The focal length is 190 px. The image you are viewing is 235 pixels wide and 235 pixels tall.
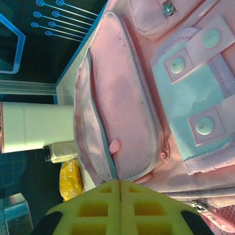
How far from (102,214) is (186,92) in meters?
0.12

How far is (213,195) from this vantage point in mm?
144

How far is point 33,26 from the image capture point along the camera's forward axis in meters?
0.50

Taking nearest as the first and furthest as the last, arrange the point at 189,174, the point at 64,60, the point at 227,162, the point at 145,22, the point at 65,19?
the point at 227,162 < the point at 189,174 < the point at 145,22 < the point at 65,19 < the point at 64,60

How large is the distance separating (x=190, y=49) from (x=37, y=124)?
17.87 inches

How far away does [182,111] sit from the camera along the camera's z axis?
163 mm

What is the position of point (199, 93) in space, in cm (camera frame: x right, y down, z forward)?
(6.5, -1.9, 15.3)

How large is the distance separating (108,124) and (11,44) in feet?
1.51

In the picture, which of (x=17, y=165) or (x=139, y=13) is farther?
(x=17, y=165)

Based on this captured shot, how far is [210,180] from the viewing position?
0.480 ft

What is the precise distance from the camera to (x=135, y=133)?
0.21m

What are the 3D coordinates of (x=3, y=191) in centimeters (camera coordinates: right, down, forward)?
(-38.9, 25.3, 64.6)

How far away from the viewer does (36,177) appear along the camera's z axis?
2.332 feet

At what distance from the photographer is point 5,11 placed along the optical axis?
0.44m

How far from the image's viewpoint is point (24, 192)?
0.68 m

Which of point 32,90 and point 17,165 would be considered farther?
point 32,90

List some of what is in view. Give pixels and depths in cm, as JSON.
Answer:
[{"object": "student bag", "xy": [122, 122], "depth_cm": 23.4}]

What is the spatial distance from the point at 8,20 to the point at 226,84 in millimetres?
523
